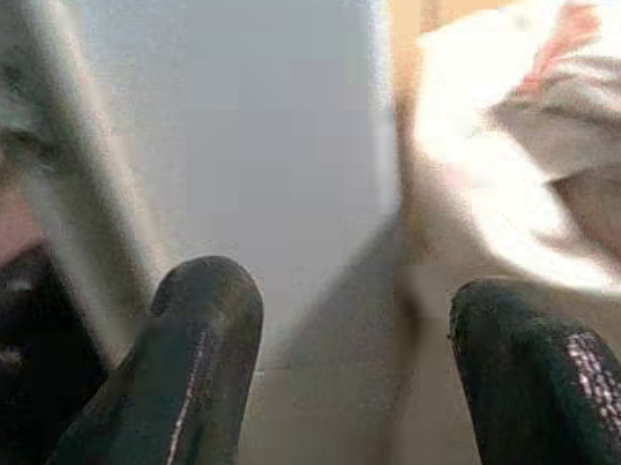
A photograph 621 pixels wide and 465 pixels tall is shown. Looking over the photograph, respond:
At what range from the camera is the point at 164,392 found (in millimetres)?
65

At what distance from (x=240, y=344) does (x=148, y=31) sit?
201mm

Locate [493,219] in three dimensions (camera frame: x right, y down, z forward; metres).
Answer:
(0.078, -0.005, 0.284)

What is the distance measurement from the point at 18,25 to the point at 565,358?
0.241m

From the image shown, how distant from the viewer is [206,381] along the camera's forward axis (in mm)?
68

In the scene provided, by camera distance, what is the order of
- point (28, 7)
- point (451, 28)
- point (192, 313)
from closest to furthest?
point (192, 313), point (28, 7), point (451, 28)

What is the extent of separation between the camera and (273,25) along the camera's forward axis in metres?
0.263

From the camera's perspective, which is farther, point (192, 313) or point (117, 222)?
point (117, 222)

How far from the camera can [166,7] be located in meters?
0.254

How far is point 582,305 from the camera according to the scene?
0.246m

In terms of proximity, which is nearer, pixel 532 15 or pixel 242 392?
pixel 242 392

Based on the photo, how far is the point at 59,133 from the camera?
27.9 centimetres

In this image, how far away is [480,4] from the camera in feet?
1.569

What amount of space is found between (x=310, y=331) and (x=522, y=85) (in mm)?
183

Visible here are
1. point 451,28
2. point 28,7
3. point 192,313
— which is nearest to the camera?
point 192,313

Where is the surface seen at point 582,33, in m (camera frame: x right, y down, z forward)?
(0.169, -0.123, 0.413)

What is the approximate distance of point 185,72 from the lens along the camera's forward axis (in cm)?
27.1

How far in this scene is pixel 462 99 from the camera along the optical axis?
344 millimetres

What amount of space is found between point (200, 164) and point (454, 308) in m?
0.209

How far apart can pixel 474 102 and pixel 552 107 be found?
4.4 centimetres

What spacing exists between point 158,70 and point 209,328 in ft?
0.700

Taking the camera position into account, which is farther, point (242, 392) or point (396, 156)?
point (396, 156)

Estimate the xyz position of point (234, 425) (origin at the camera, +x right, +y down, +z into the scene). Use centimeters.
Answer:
(-1.0, 2.4, 8.3)
